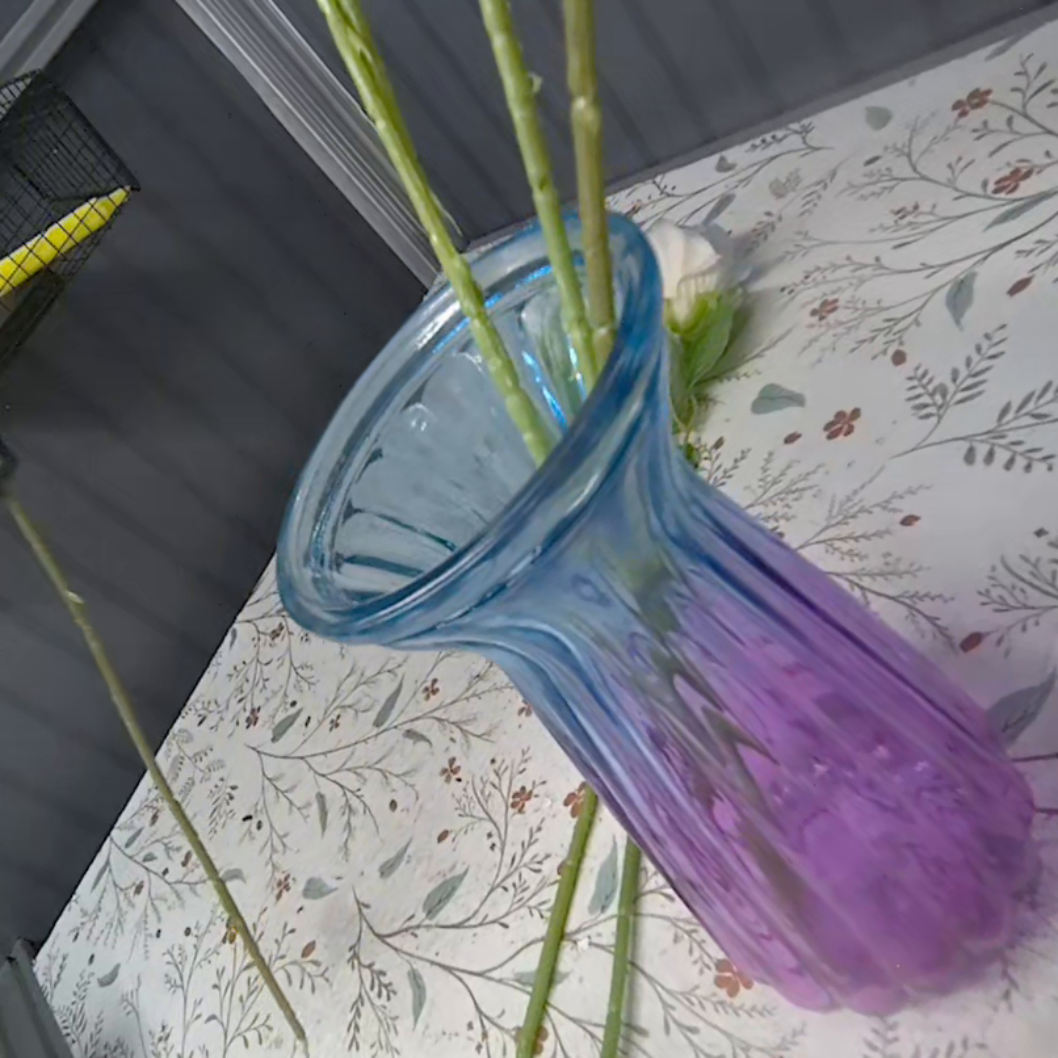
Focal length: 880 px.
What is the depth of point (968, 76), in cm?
46.7
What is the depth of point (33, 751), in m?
0.76
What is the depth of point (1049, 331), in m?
0.35
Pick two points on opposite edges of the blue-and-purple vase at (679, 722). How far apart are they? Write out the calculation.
True size ≈ 22.2 cm
Opposite edges: (399, 330), (886, 1011)
Size in pixels = √((886 − 399)² + (1011 − 330)²) = 837 px
